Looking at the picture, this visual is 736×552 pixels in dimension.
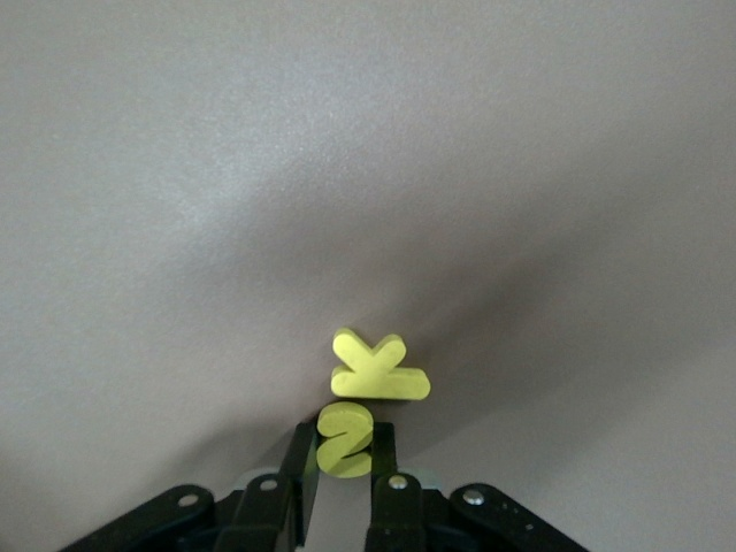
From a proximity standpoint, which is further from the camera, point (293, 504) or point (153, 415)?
point (153, 415)

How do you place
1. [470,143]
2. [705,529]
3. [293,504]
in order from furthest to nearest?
[705,529], [470,143], [293,504]

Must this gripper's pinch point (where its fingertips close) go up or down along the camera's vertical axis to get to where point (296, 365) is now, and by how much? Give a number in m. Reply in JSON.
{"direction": "up", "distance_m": 0.033}

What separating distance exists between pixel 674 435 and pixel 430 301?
0.357 feet

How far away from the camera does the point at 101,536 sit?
0.096m

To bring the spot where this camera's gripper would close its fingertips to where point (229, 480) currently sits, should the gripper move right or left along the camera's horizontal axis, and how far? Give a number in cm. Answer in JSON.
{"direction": "left", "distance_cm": 4.1}

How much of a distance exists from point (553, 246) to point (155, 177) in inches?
5.26

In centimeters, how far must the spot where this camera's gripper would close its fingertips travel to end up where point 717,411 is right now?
14.2

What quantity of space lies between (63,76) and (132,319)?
3.05 inches

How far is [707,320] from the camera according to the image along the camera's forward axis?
0.528 feet

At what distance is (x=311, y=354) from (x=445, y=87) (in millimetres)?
99

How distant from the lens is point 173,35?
13.5 centimetres

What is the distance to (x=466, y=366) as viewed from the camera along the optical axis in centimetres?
15.8

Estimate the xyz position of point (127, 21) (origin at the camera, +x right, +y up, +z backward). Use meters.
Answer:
(-0.074, 0.078, -0.133)

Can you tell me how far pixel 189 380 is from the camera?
0.153 metres

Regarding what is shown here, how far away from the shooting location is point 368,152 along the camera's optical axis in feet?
0.472

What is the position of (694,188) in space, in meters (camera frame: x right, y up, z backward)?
(0.111, 0.032, -0.153)

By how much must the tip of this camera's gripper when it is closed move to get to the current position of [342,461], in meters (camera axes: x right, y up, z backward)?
(0.000, 0.001, 0.014)

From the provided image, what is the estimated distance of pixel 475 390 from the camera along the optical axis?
160 mm

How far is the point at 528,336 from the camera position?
0.517ft

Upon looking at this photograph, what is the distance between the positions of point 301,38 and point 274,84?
0.016 meters

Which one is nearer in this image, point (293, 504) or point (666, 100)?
point (293, 504)

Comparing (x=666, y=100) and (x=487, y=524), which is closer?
(x=487, y=524)

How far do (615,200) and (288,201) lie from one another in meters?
0.111

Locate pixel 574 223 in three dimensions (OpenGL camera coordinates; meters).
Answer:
(0.069, 0.020, -0.152)

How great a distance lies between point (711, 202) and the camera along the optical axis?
0.154 m

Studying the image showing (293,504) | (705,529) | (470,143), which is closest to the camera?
(293,504)
